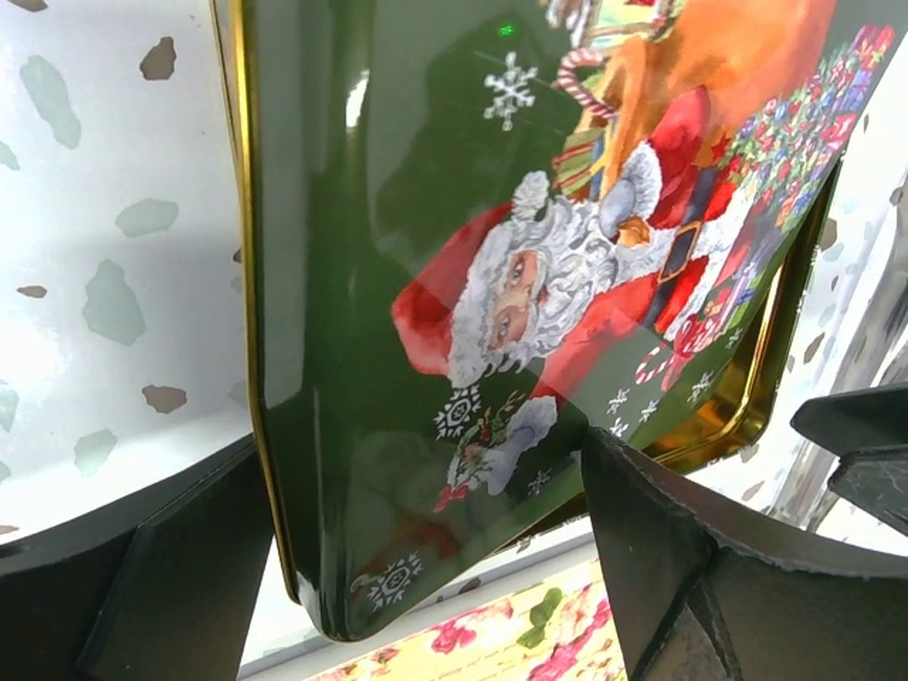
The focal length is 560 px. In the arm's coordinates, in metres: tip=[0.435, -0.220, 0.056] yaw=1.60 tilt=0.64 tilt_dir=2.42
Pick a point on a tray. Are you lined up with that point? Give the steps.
Tray: at (497, 640)
Where the gripper would land if lowered vertically: (432, 436)
Error right in the image ≈ 0.052 m
Error up in the image ≈ -0.151 m
Image right, in the arm's axes = (cos(yaw), sin(yaw)) = (cos(1.60), sin(1.60)) = (-0.029, 1.000)
Image up, in the arm's axes = (-sin(yaw), cos(yaw)) = (-1.000, -0.029)
Move = error right × image right + error up × image up = 0.052 × (-0.029, 1.000) + (-0.151) × (-1.000, -0.029) = (0.149, 0.056) m
Target = tip + move = (0.435, -0.220) + (0.149, 0.056) = (0.584, -0.164) m
Length of the move = √(0.149² + 0.056²) = 0.159 m
Lined up (within 0.02 m)? 0.159 ≥ 0.02, so no
